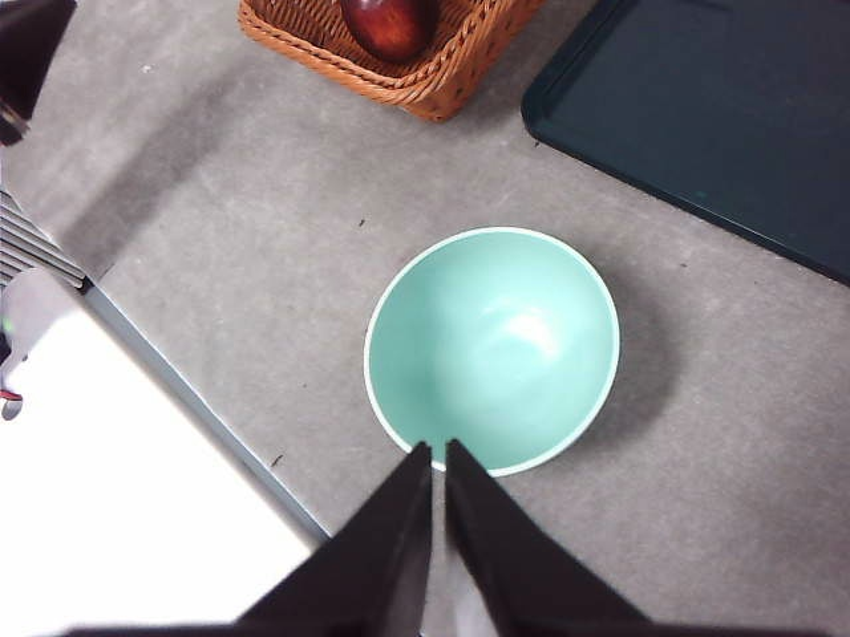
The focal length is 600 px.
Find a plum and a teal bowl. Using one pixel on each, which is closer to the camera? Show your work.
Plum: pixel (388, 20), depth ≈ 38.8 cm
Teal bowl: pixel (492, 349), depth ≈ 33.0 cm
Depths: 33.0 < 38.8
Closer: teal bowl
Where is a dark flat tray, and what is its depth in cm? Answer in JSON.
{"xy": [716, 108], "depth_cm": 33.8}
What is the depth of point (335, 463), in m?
0.339
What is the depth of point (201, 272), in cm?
42.7
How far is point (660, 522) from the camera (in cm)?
27.5
